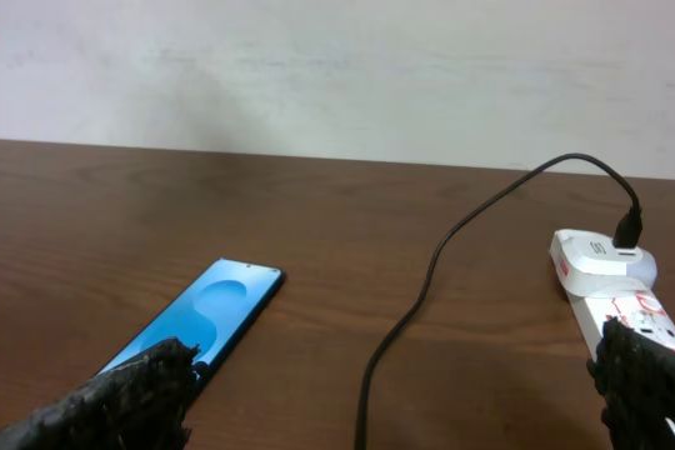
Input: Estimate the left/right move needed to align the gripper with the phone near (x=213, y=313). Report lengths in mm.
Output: I'd say 138 millimeters to the left.
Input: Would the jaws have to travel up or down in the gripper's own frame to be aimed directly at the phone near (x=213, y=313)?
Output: Move the gripper down.
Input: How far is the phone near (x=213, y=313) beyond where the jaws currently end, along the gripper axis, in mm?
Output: That'd be 194 millimeters.
